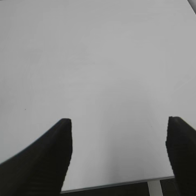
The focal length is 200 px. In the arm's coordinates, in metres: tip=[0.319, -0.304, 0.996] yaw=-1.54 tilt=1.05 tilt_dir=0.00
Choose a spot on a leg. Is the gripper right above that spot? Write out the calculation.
Leg: at (155, 188)
Going straight down, the gripper lands at: (112, 195)
Gap right in the picture ≈ 0.070 m
Gap up in the picture ≈ 0.012 m
Picture right, in the arm's axes = (cos(yaw), sin(yaw)) = (cos(-1.54), sin(-1.54)) = (0.031, -1.000)
Picture up, in the arm's axes = (-sin(yaw), cos(yaw)) = (1.000, 0.031)
Move = gap right × picture right + gap up × picture up = 0.070 × (0.031, -1.000) + 0.012 × (1.000, 0.031) = (0.014, -0.070) m
Goal = tip + move = (0.319, -0.304) + (0.014, -0.070) = (0.333, -0.374) m
Distance to move = √(0.014² + (-0.070)²) = 0.071 m
Lined up (within 0.02 m)? 0.071 ≥ 0.02, so no
